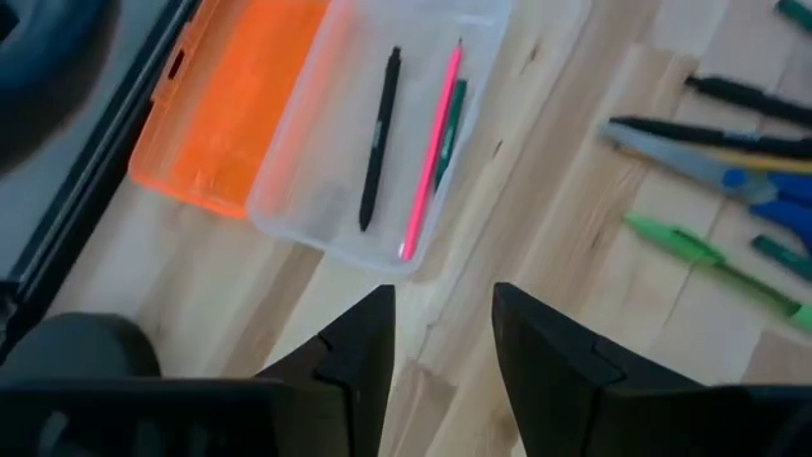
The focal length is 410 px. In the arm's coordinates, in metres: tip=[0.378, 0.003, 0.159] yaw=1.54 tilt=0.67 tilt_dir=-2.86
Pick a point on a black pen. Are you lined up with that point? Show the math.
Black pen: pixel (378, 137)
Going straight down, the gripper lands at: (487, 332)
Error right in the picture ≈ -0.070 m
Error up in the picture ≈ 0.140 m
Picture right, in the arm's axes = (cos(yaw), sin(yaw)) = (cos(1.54), sin(1.54)) = (0.031, 1.000)
Picture up, in the arm's axes = (-sin(yaw), cos(yaw)) = (-1.000, 0.031)
Move = error right × picture right + error up × picture up = -0.070 × (0.031, 1.000) + 0.140 × (-1.000, 0.031) = (-0.142, -0.066) m
Goal = tip + move = (0.378, 0.003) + (-0.142, -0.066) = (0.236, -0.063) m
Distance to move = √((-0.142)² + (-0.066)²) = 0.157 m
Lined up (within 0.02 m)? 0.157 ≥ 0.02, so no
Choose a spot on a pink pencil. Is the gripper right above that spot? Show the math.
Pink pencil: pixel (435, 145)
Going straight down, the gripper lands at: (487, 332)
Error right in the picture ≈ -0.029 m
Error up in the picture ≈ 0.129 m
Picture right, in the arm's axes = (cos(yaw), sin(yaw)) = (cos(1.54), sin(1.54)) = (0.031, 1.000)
Picture up, in the arm's axes = (-sin(yaw), cos(yaw)) = (-1.000, 0.031)
Move = error right × picture right + error up × picture up = -0.029 × (0.031, 1.000) + 0.129 × (-1.000, 0.031) = (-0.130, -0.025) m
Goal = tip + move = (0.378, 0.003) + (-0.130, -0.025) = (0.248, -0.022) m
Distance to move = √((-0.130)² + (-0.025)²) = 0.132 m
Lined up (within 0.02 m)? 0.132 ≥ 0.02, so no
